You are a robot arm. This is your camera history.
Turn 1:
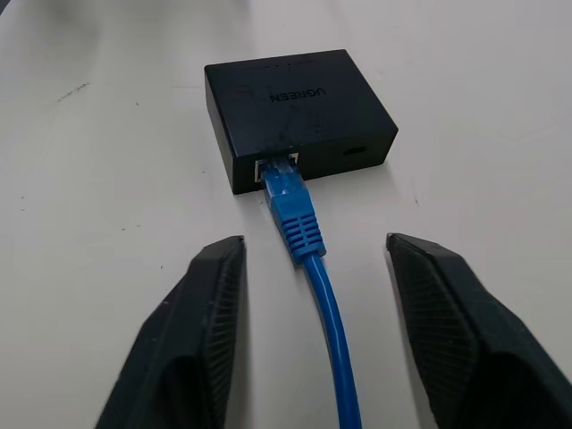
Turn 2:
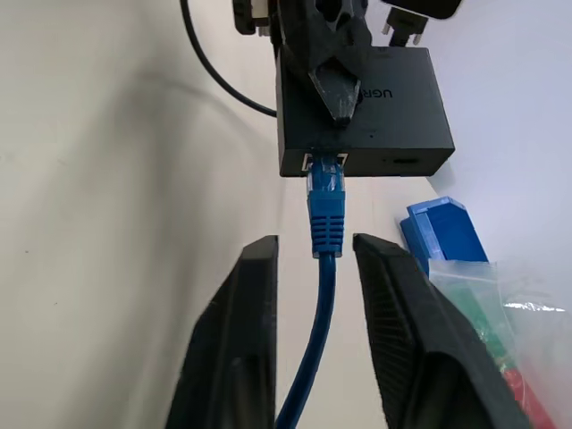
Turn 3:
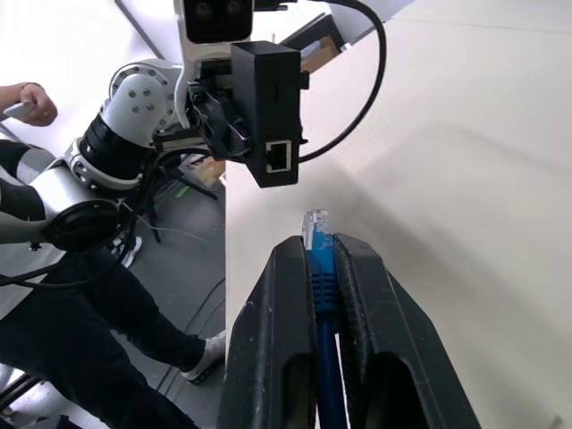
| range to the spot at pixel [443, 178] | 27.2 cm. |
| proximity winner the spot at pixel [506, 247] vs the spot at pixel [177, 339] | The spot at pixel [506, 247]. |
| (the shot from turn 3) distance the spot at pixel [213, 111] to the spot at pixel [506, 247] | 18.3 cm. |
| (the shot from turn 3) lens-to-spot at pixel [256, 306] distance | 6.7 cm. |
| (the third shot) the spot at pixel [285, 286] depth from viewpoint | 6.9 cm. |
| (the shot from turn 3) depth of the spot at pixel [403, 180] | 29.7 cm. |
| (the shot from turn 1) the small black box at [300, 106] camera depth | 12.0 cm. |
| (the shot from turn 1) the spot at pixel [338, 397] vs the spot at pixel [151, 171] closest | The spot at pixel [338, 397]. |
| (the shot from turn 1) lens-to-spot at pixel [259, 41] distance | 17.3 cm. |
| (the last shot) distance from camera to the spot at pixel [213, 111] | 18.3 cm. |
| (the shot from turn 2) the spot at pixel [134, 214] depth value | 18.7 cm. |
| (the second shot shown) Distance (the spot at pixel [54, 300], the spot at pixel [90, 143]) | 8.3 cm. |
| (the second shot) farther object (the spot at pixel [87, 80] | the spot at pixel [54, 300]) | The spot at pixel [87, 80]. |
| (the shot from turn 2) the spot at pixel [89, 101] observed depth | 19.4 cm. |
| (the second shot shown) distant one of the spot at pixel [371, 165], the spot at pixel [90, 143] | The spot at pixel [90, 143]. |
